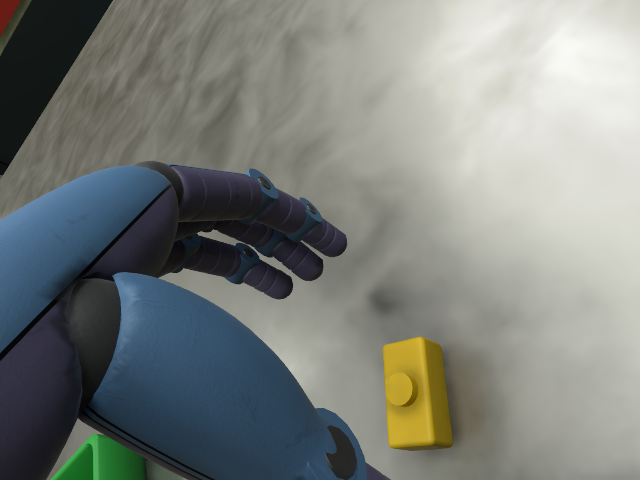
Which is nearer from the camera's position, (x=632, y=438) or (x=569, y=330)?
(x=632, y=438)

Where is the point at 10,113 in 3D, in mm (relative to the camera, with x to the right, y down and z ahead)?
(-1404, -574, 2202)

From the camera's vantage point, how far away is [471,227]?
0.692 ft

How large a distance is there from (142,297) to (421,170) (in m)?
0.183

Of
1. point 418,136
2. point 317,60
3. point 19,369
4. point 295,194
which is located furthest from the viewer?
point 317,60

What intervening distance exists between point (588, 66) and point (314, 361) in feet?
0.593

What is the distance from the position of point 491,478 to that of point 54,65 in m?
2.471

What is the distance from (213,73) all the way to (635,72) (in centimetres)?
37.5

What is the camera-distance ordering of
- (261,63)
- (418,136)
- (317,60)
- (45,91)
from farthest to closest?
1. (45,91)
2. (261,63)
3. (317,60)
4. (418,136)

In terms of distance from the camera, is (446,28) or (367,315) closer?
(367,315)

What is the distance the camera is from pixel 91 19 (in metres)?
2.071

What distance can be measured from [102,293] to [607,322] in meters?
0.156

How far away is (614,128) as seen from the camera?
184 millimetres

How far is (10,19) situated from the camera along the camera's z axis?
2.008 m

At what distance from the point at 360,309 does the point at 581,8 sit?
167mm

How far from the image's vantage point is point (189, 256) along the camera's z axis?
0.650ft

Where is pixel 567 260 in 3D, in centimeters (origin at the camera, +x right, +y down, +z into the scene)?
(9.1, 0.8, 17.8)

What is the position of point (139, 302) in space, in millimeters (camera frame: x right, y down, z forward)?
(-31, 11, 84)

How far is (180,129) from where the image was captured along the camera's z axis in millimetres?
477

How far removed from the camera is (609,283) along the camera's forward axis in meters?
0.166

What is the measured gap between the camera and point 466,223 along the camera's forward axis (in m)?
0.214

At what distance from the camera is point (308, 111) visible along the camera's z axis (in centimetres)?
33.2
